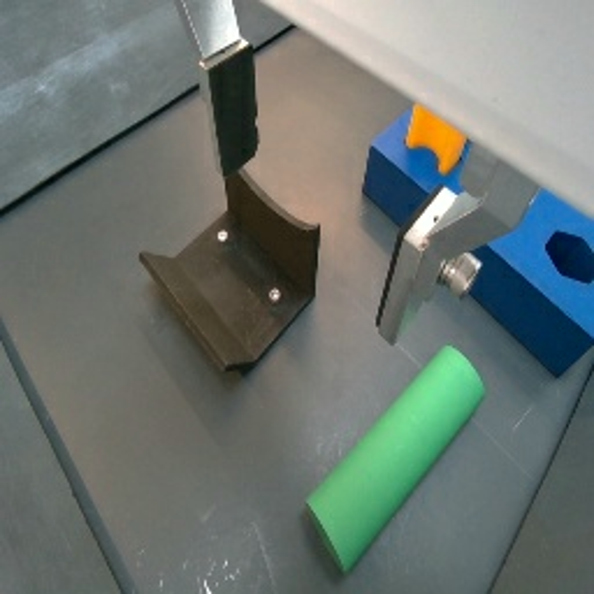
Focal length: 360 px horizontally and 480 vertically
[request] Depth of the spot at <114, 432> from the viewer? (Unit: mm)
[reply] 290 mm, roughly.
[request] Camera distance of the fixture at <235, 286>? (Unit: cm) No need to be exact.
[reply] I'd estimate 34 cm.
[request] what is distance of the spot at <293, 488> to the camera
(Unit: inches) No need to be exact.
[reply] It's roughly 11 in from the lens.
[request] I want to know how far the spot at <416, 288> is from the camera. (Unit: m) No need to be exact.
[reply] It's roughly 0.12 m from the lens.
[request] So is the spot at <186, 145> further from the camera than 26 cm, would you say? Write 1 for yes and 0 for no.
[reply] 1
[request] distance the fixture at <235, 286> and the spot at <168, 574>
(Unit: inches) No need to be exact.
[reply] Estimated: 7 in.
